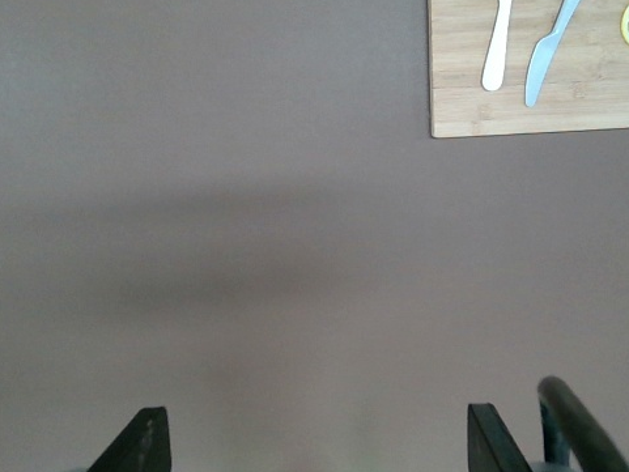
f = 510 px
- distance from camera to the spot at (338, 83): 22.3 inches.
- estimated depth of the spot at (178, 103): 22.9 inches.
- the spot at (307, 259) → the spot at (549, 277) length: 11.9 inches.
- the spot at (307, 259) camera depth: 24.4 inches.
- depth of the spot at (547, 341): 24.8 inches.
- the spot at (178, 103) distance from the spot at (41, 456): 20.0 inches.
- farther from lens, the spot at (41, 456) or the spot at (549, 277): The spot at (41, 456).
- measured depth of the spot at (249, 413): 26.5 inches.
